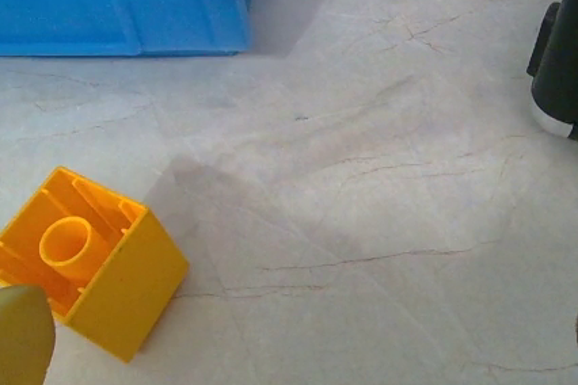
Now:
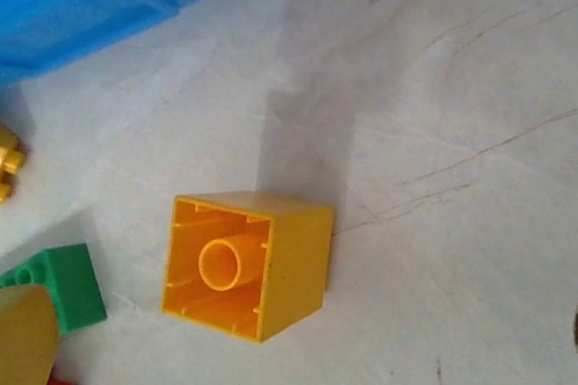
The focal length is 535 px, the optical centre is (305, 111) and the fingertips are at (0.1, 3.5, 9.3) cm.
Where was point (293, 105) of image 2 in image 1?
[194, 172]
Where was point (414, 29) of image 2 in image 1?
[324, 148]
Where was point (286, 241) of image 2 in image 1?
[141, 245]
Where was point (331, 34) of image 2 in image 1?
[253, 129]
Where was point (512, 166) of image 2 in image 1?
[366, 281]
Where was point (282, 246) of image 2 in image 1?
[138, 244]
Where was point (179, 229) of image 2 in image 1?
[44, 196]
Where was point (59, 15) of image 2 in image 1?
out of view
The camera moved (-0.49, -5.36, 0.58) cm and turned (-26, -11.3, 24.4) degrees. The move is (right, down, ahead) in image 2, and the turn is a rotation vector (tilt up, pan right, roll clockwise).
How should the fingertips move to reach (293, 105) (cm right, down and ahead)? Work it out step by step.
Match in image 1: (194, 172)
Lens distortion: small
Without the rotation = (194, 172) rotated by (26, 11.3, -24.4) degrees = (280, -51)
Parallax in y = -51 − 105 = -156 px
Pixels from centre = -51 − 111 = -162 px
Depth = (focal length × move down − pixels from centre × move ahead) ÷ parallax = (535 × (-5.36) − (-162) × 0.58) ÷ (-156) = (-2867.6 − (-93.96)) ÷ (-156) = -2773.64 ÷ (-156) = 17.8 cm
Right of the camera = (x − centre x) × depth ÷ focal length = (293 − 305) × 17.8 ÷ 535 = -0.4 cm
Down from the camera = (y − centre y) × depth ÷ focal length = (105 − 111) × 17.8 ÷ 535 = -0.2 cm
Offset = (right, down, depth) − fingertips = (-0.4, -0.2, 17.8) − (0.1, 3.5, 9.3) = (-0.5, -3.7, 8.5) cm
Between the fingers? no
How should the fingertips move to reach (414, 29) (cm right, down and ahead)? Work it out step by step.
Match in image 1: (324, 148)
Lens distortion: small
Without the rotation = (324, 148) rotated by (26, 11.3, -24.4) degrees = (396, -139)
Parallax in y = -139 − 29 = -168 px
Pixels from centre = -139 − 111 = -250 px
Depth = (focal length × move down − pixels from centre × move ahead) ÷ parallax = (535 × (-5.36) − (-250) × 0.58) ÷ (-168) = (-2867.6 − (-145)) ÷ (-168) = -2722.6 ÷ (-168) = 16.2 cm
Right of the camera = (x − centre x) × depth ÷ focal length = (414 − 305) × 16.2 ÷ 535 = 3.3 cm
Down from the camera = (y − centre y) × depth ÷ focal length = (29 − 111) × 16.2 ÷ 535 = -2.5 cm
Offset = (right, down, depth) − fingertips = (3.3, -2.5, 16.2) − (0.1, 3.5, 9.3) = (3.2, -6.0, 6.9) cm
Between the fingers? no
